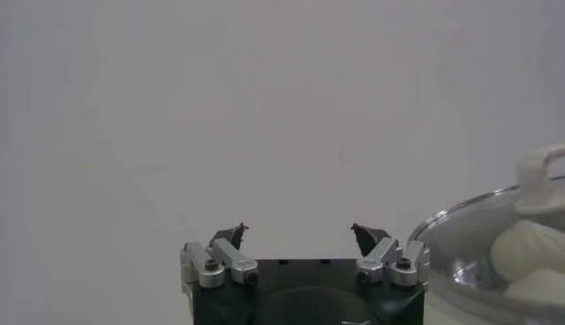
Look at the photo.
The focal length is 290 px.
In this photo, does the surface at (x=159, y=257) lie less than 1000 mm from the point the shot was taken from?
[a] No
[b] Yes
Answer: b
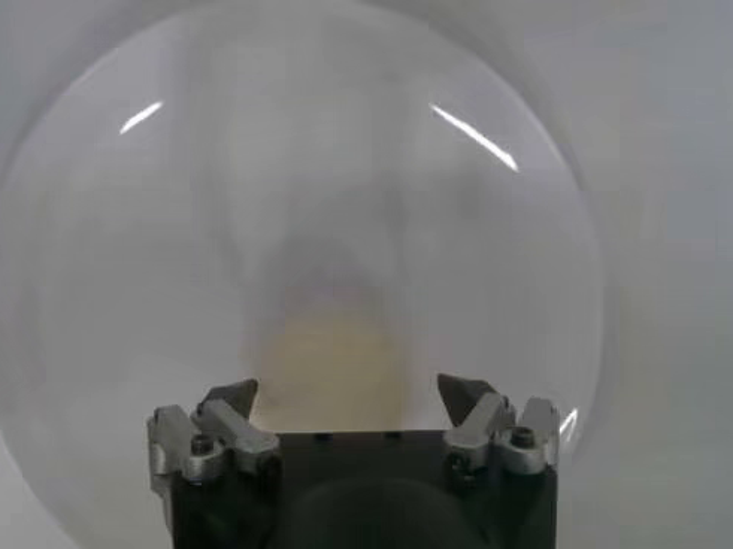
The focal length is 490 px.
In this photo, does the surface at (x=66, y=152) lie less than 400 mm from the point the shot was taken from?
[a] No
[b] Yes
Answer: b
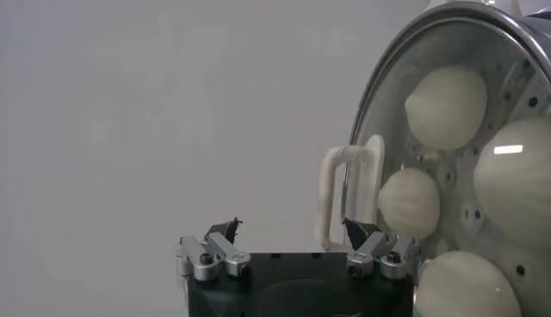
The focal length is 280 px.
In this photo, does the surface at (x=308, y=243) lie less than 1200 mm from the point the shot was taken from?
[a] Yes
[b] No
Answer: a
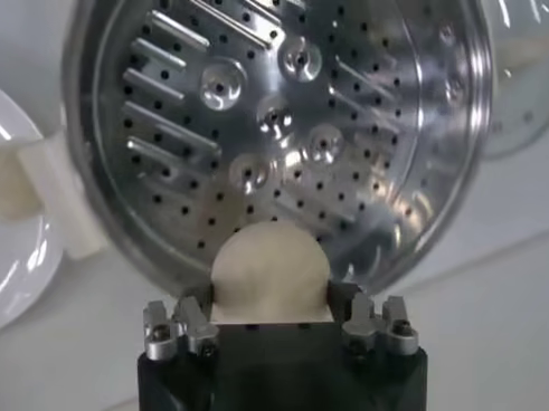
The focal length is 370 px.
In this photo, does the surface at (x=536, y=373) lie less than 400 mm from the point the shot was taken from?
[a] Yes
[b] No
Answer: b
